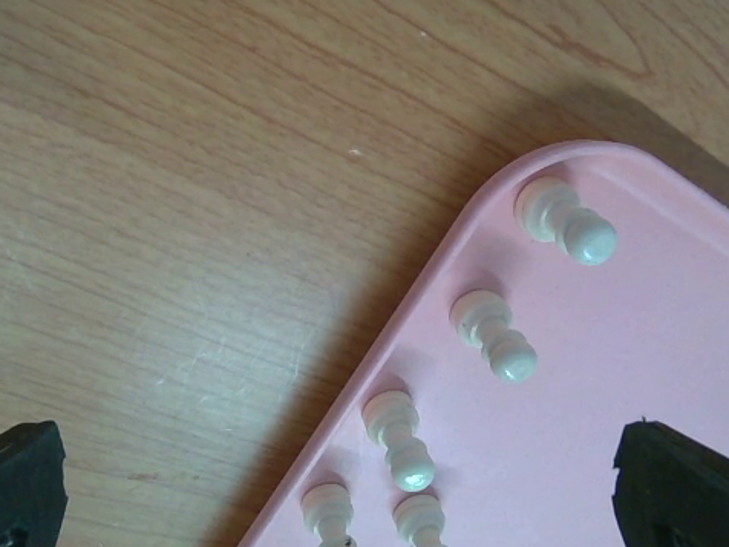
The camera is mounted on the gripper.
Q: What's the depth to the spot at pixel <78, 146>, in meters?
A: Somewhere near 0.130 m.
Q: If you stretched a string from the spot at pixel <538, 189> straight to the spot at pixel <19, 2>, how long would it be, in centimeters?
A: It comes to 12.4 cm.
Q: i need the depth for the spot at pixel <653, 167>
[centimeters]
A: Roughly 14.7 cm from the viewpoint.
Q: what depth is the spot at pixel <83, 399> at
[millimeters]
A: It's 160 mm away.
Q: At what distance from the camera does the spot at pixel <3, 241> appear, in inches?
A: Approximately 5.3 in.
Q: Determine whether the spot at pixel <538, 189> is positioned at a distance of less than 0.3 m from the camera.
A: Yes
